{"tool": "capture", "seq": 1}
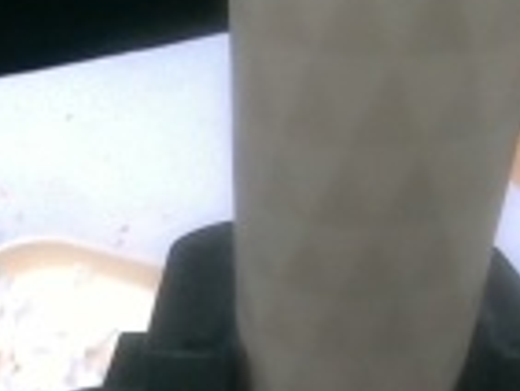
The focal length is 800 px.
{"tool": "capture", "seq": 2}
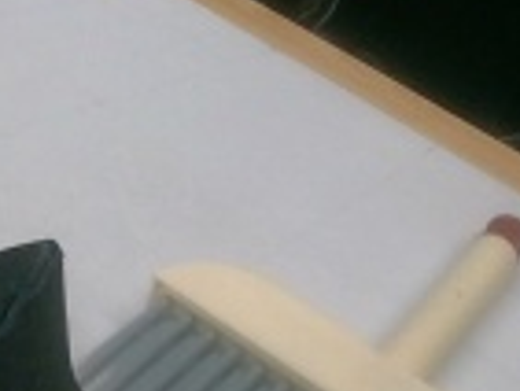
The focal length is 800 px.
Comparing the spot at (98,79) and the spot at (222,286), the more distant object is the spot at (98,79).
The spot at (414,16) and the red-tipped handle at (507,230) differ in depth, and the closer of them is the red-tipped handle at (507,230).
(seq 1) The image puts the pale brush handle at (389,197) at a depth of 63 mm.
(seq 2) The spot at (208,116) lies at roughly 410 mm from the camera.
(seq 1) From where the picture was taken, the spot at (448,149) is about 62 mm away.
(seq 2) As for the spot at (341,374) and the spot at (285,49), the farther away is the spot at (285,49).
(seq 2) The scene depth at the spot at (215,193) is 353 mm.
